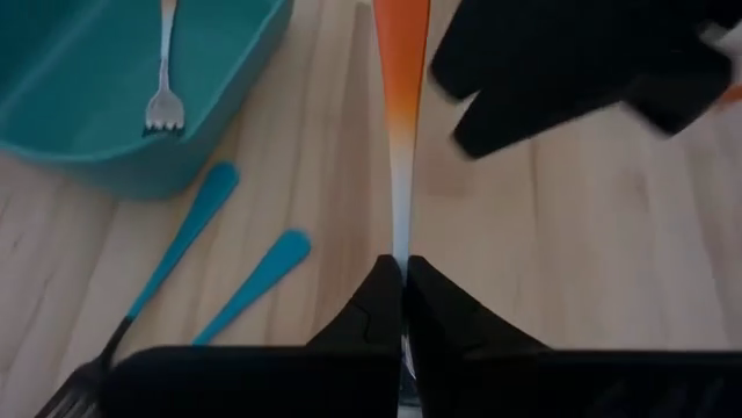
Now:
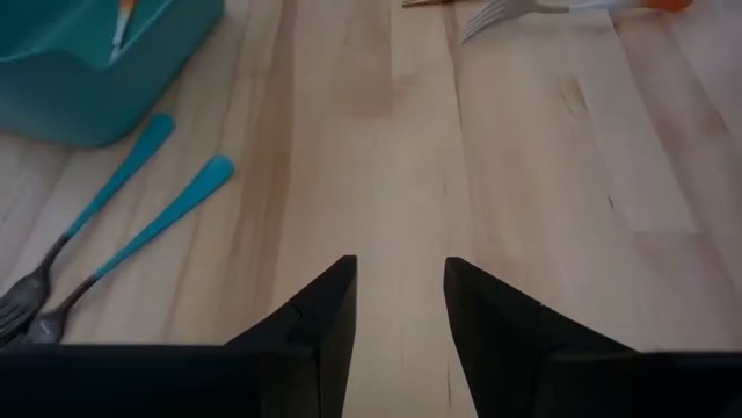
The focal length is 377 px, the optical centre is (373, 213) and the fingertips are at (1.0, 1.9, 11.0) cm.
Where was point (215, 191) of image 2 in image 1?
[289, 271]
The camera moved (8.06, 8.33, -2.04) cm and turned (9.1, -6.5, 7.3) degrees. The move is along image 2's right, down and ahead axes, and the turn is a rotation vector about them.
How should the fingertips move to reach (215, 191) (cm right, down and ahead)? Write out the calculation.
Match in image 1: (289, 271)
Lens distortion: small
Corrected for the turn = (289, 271) rotated by (-9.1, 6.5, -7.3) degrees = (343, 341)
Parallax in y = 341 - 191 = 150 px
Pixels from centre = 341 - 213 = 128 px
Depth = (focal length * move down - pixels from centre * move ahead) / parallax = (377 * 8.33 - 128 * (-2.04)) / 150 = (3140.41 - (-261.12)) / 150 = 3401.53 / 150 = 22.7 cm
Right of the camera = (x - centre x) * depth / focal length = (215 - 373) * 22.7 / 377 = -9.5 cm
Down from the camera = (y - centre y) * depth / focal length = (191 - 213) * 22.7 / 377 = -1.3 cm
Offset = (right, down, depth) - fingertips = (-9.5, -1.3, 22.7) - (1.0, 1.9, 11.0) = (-10.5, -3.2, 11.7) cm
Is that point where the fingertips would close? no
